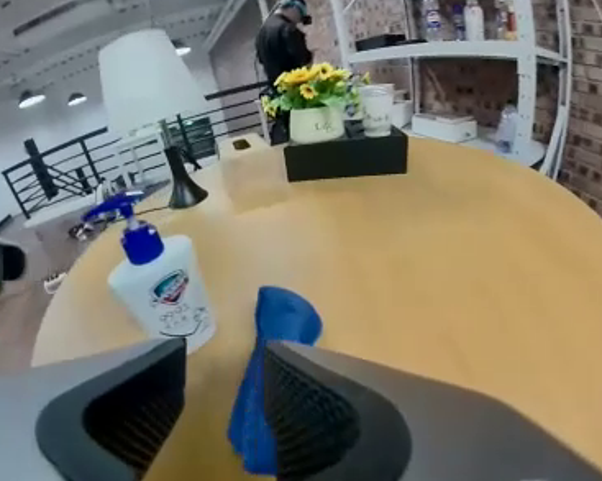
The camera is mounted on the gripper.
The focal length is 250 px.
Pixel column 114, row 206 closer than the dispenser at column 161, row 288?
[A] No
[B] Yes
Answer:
[B]
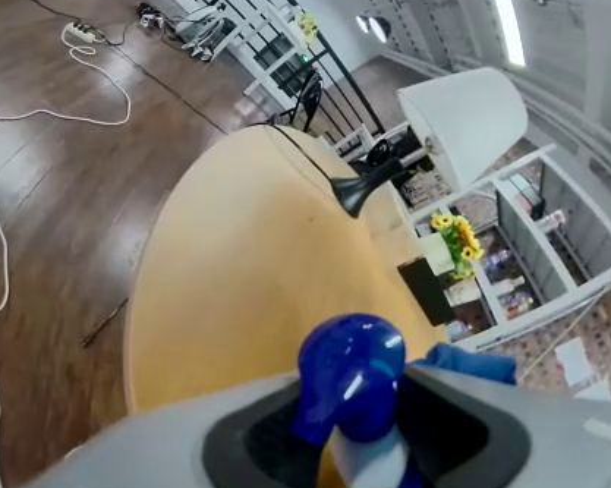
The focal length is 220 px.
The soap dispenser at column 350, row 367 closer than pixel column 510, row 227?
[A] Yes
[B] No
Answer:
[A]
